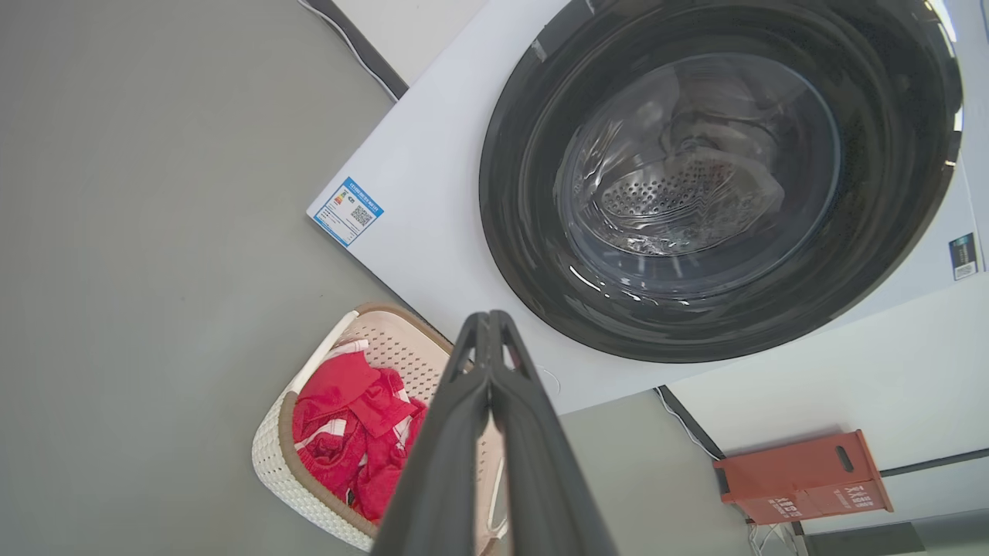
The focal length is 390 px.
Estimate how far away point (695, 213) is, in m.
0.53
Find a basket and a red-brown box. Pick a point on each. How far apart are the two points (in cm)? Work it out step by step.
Basket: pixel (309, 479), depth ~ 34.9 cm
Red-brown box: pixel (804, 479), depth ~ 150.9 cm
Offset across the image ~ 153.8 cm
Depth offset = 150.9 - 34.9 = 116.0 cm
Distance = sqrt(offset across the image**2 + depth offset**2) = sqrt(153.8**2 + 116.0**2) = 192.6 cm
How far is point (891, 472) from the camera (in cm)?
158.1
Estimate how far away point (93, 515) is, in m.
0.33
